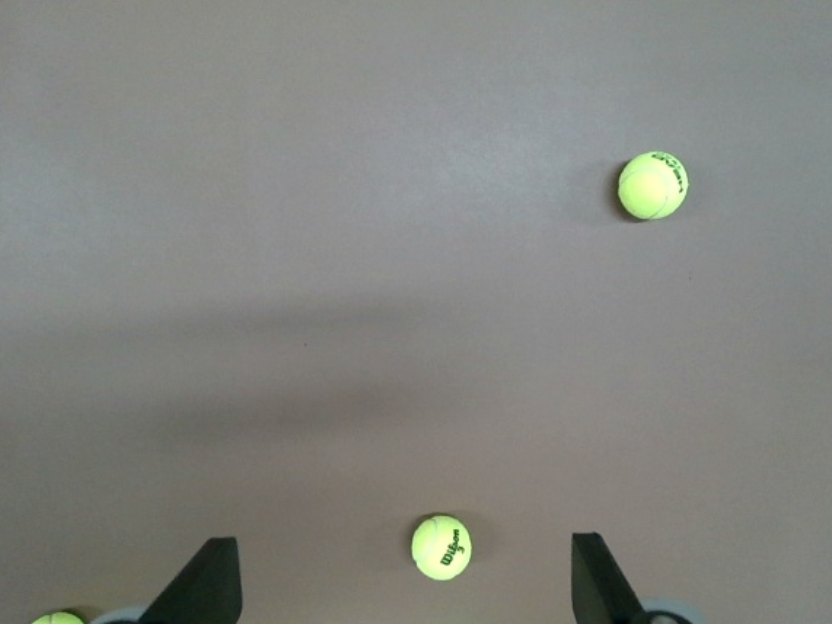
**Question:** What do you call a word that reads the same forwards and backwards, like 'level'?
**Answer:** It's called a palindrome.

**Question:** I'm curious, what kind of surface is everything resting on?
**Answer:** It's a smooth, plain grey-brown surface.

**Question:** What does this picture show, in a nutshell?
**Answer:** It shows a gripper's two dark fingers above a plain surface with a few yellow-green tennis balls on it.

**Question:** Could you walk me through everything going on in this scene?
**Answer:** Three bright yellow-green tennis balls are spread over a plain grey surface, one at the upper right, one near the bottom middle and one cut off at the bottom left corner. Two dark gripper fingers poke in from the bottom edge, on either side of the middle ball. Soft shadows fall across the surface.

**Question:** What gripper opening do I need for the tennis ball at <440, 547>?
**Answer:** about 6.9 cm

